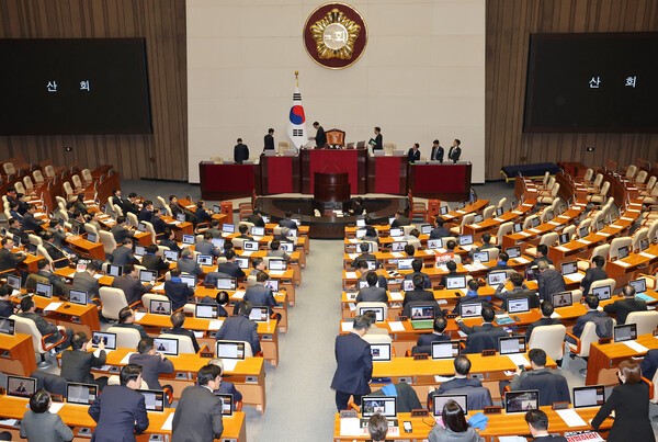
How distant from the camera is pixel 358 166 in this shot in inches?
831

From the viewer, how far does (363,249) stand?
13.0m

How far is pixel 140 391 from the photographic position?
23.2ft

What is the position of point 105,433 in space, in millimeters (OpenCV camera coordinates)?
(-2293, 2186, 6379)

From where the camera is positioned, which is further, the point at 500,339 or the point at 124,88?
the point at 124,88

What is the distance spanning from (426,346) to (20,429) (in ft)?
17.1

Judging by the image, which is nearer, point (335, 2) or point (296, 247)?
point (296, 247)

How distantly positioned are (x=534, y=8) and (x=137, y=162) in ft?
55.8

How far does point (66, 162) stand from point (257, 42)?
9.68 meters

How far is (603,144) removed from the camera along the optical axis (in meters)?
25.0

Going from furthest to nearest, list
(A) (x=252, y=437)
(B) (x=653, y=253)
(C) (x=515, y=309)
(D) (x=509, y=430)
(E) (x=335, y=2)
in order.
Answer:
(E) (x=335, y=2), (B) (x=653, y=253), (C) (x=515, y=309), (A) (x=252, y=437), (D) (x=509, y=430)

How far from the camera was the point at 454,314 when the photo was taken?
10.3m

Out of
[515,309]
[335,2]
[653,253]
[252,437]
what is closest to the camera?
[252,437]

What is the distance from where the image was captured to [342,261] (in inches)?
624

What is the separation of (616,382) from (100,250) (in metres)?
11.0

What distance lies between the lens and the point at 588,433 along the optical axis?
6.73 m

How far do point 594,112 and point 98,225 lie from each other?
18.5 meters

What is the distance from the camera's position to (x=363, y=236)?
1505 cm

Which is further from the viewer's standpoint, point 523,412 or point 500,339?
point 500,339

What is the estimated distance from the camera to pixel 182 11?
79.8 feet

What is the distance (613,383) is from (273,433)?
4965mm

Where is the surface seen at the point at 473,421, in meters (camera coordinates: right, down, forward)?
(1.53, 2.13, 6.61)

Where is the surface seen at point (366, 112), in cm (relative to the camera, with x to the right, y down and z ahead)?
(147, -420, 2405)
